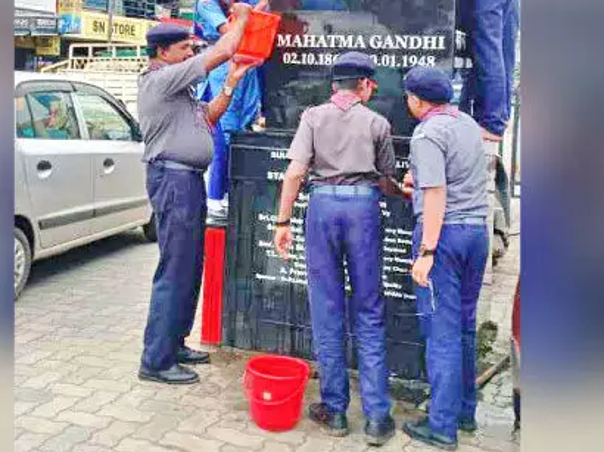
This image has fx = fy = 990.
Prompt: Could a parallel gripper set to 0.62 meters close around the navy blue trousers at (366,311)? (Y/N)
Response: Y

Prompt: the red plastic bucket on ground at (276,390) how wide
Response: 0.26 meters

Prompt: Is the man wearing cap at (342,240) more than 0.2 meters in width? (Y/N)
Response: Y

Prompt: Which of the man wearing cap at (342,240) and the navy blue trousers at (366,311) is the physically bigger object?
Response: The man wearing cap

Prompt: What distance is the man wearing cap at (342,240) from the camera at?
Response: 4.30 meters

